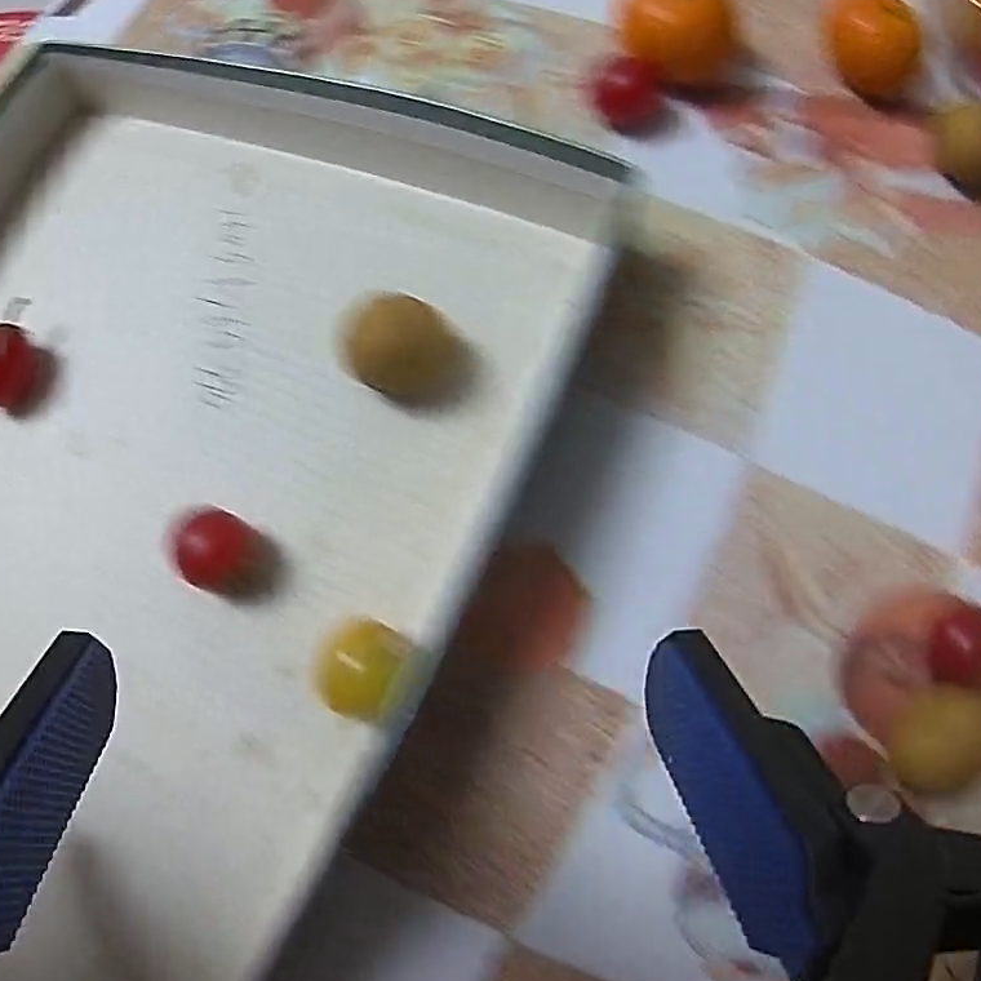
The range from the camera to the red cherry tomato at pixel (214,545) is 179 millimeters.
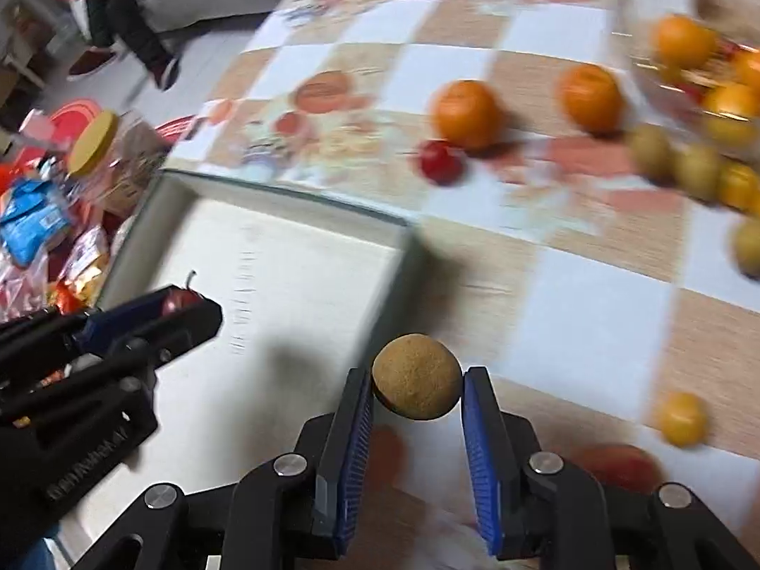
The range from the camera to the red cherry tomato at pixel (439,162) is 217 millimeters.
